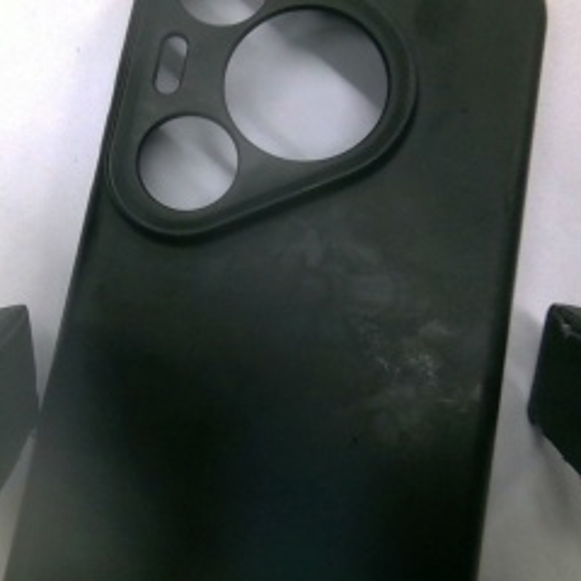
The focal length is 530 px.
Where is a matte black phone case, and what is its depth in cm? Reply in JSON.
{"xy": [303, 364], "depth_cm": 8.4}
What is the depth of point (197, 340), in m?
0.08
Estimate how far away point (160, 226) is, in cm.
9.4
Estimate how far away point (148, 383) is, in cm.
8.2
